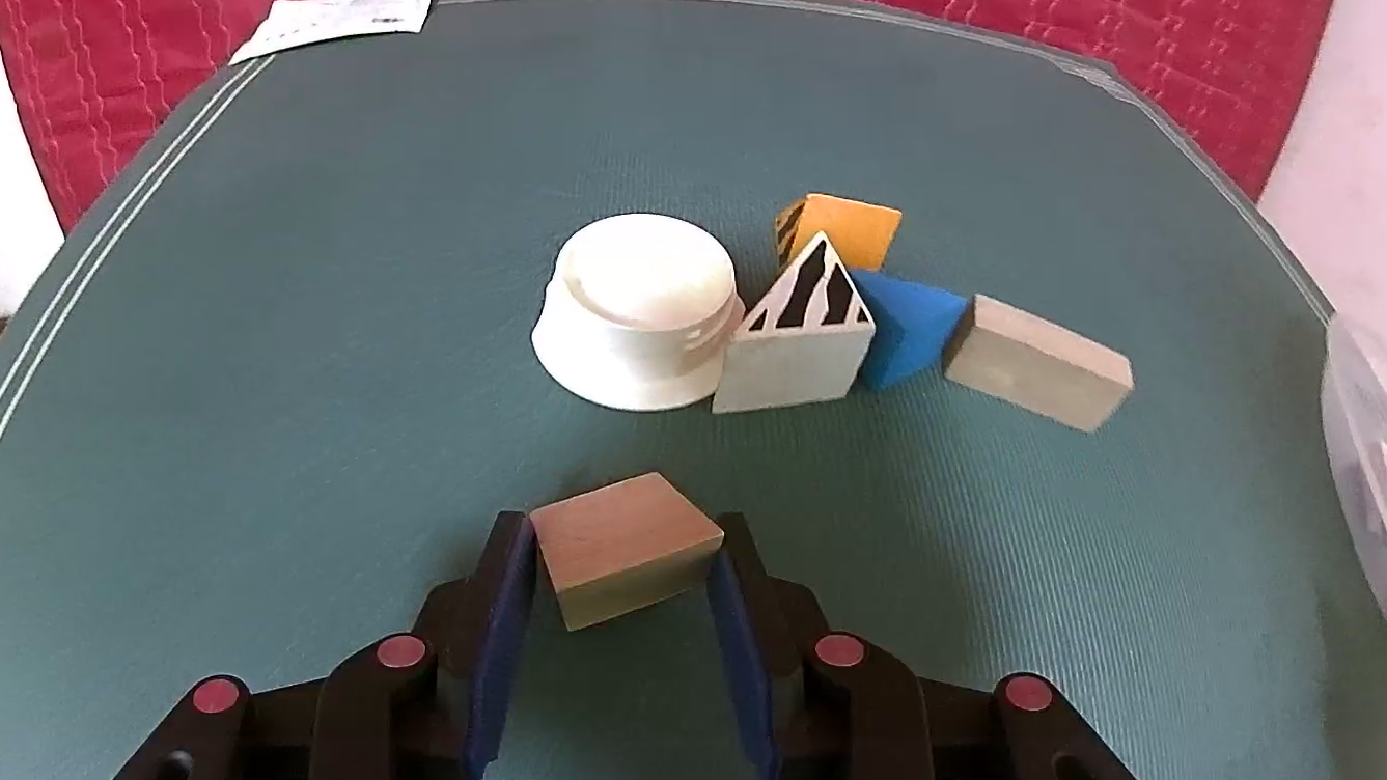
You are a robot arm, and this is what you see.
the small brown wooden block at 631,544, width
Around 1.2in, I'd say.

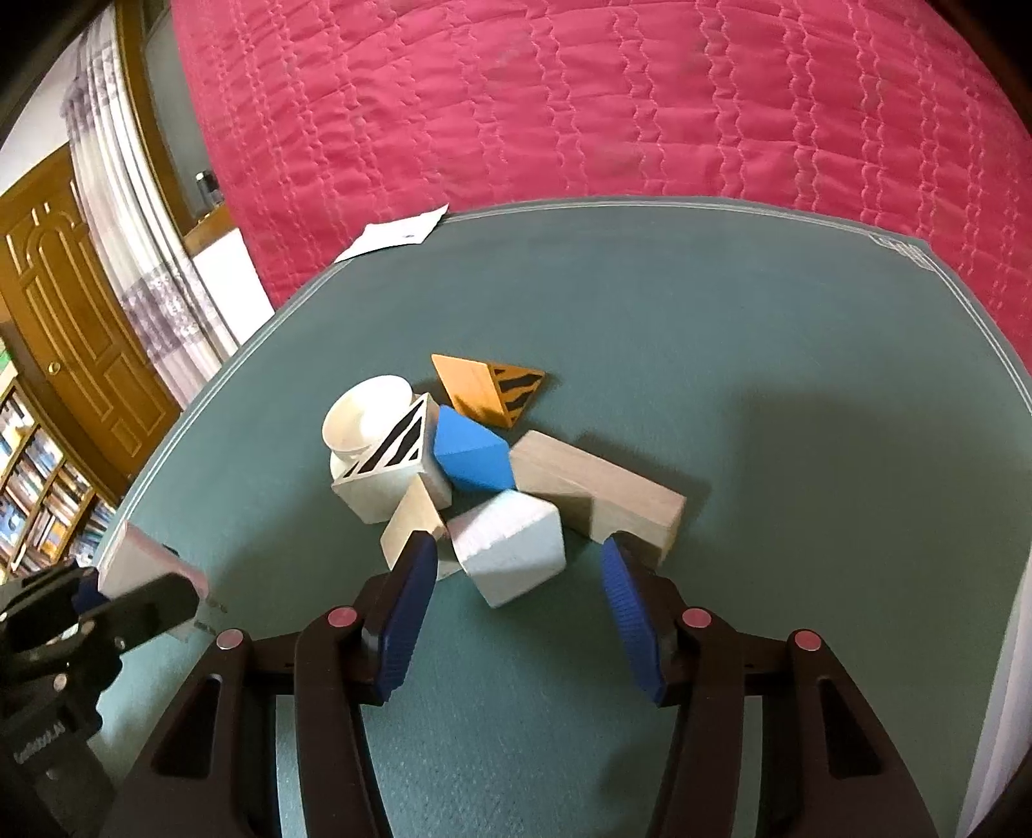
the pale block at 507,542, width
Around 1.2in, I'd say.

